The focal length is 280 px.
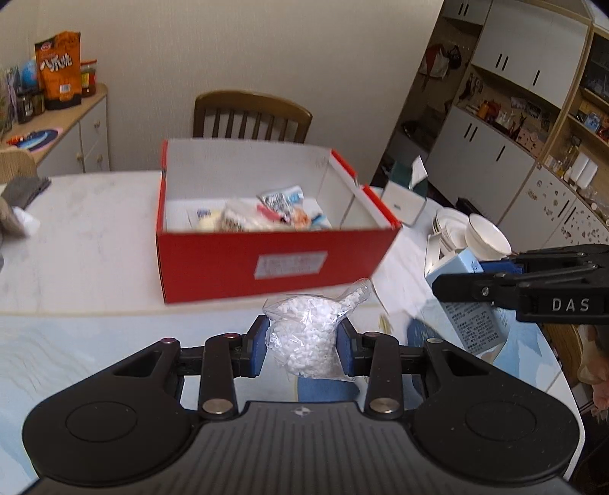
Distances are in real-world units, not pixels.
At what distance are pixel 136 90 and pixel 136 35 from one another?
22.5 centimetres

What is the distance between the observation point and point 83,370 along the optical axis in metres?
0.207

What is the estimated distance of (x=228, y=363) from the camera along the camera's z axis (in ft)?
0.279

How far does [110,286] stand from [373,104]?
4.133 feet

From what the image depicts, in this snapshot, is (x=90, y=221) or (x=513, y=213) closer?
(x=90, y=221)

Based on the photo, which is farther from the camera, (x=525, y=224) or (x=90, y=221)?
(x=525, y=224)

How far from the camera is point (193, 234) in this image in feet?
0.775

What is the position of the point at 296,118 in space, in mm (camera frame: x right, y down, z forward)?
(-17, -517, 1003)

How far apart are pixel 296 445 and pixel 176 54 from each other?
1135mm

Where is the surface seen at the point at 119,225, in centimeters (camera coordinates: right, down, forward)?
(-26.8, -4.3, 35.9)

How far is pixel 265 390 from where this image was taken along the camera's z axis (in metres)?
0.260

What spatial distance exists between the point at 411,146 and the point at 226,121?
2264mm

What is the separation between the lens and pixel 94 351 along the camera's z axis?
0.745 feet

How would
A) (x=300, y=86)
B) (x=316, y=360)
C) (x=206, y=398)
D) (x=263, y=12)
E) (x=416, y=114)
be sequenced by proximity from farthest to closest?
(x=416, y=114) → (x=300, y=86) → (x=263, y=12) → (x=316, y=360) → (x=206, y=398)

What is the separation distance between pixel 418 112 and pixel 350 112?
6.395 ft

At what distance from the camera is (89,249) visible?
0.312 m

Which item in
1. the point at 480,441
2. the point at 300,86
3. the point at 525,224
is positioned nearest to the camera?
the point at 480,441

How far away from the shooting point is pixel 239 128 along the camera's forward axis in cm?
106.8

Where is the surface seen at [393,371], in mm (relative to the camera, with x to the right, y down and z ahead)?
(28, 35, 78)

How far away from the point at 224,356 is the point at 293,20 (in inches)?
45.06

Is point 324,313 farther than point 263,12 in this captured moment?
No

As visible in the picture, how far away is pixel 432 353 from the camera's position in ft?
0.282

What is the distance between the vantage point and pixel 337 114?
1.152 m
